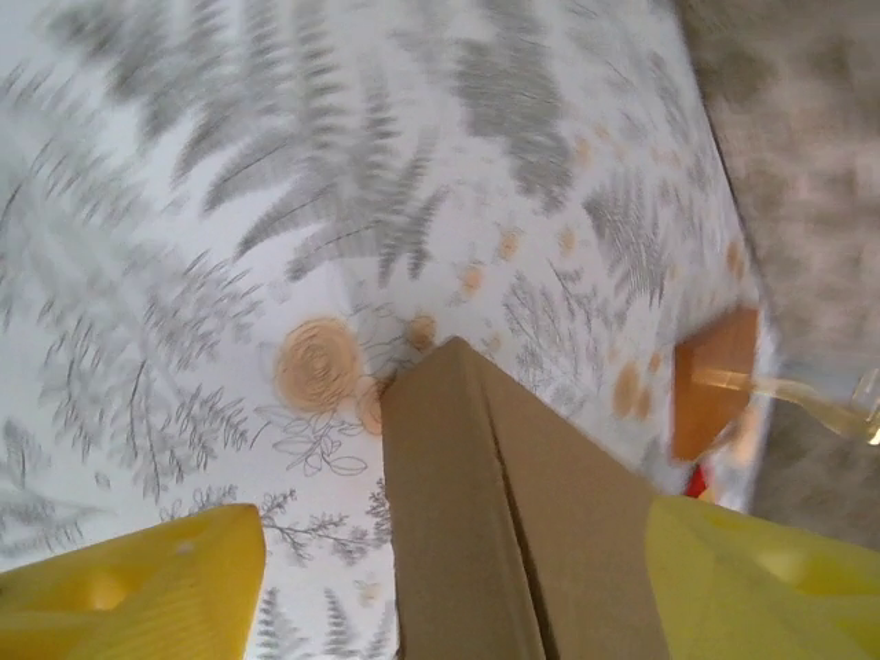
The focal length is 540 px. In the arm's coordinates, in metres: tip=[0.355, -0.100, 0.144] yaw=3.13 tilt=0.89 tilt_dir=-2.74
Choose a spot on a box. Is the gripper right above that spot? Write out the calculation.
Box: at (517, 521)
Where the gripper would land: (168, 404)
Gap right in the image ≈ 0.060 m
Gap up in the image ≈ -0.032 m
Image right, in the arm's axes = (cos(yaw), sin(yaw)) = (cos(3.13), sin(3.13)) = (-1.000, 0.012)
Image up, in the arm's axes = (-sin(yaw), cos(yaw)) = (-0.012, -1.000)
Move = gap right * image right + gap up * image up = 0.060 * (-1.000, 0.012) + (-0.032) * (-0.012, -1.000) = (-0.060, 0.033) m
Goal = tip + move = (0.355, -0.100) + (-0.060, 0.033) = (0.295, -0.067) m
Length of the move = sqrt((-0.060)^2 + 0.033^2) = 0.068 m
Lined up (within 0.02 m)? 0.068 >= 0.02, so no
